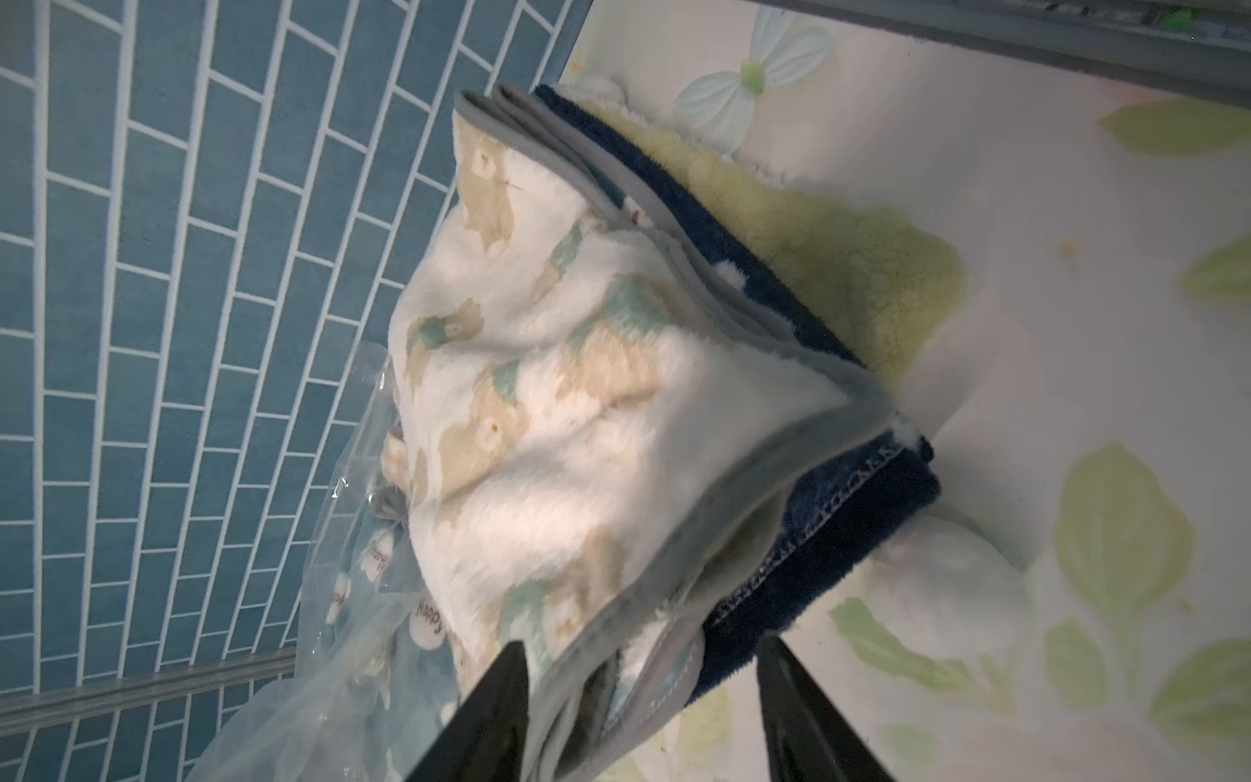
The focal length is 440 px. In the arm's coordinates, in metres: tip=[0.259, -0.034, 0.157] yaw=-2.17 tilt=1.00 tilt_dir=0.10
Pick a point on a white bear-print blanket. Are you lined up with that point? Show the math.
White bear-print blanket: pixel (575, 406)
Spot straight below the gripper: (815, 599)
Gap right in the picture ≈ -0.058 m
Gap up in the picture ≈ 0.065 m
Picture right, in the arm's axes = (cos(yaw), sin(yaw)) = (cos(-2.17), sin(-2.17)) = (-0.564, -0.826)
Picture up, in the arm's axes = (-sin(yaw), cos(yaw)) = (0.826, -0.564)
Move = gap right * picture right + gap up * picture up = -0.058 * (-0.564, -0.826) + 0.065 * (0.826, -0.564) = (0.086, 0.011) m
New position = tip + move = (0.259, -0.034) + (0.086, 0.011) = (0.345, -0.023) m
Length of the move = sqrt(0.086^2 + 0.011^2) = 0.087 m
Lined up (within 0.02 m)? 0.087 >= 0.02, so no
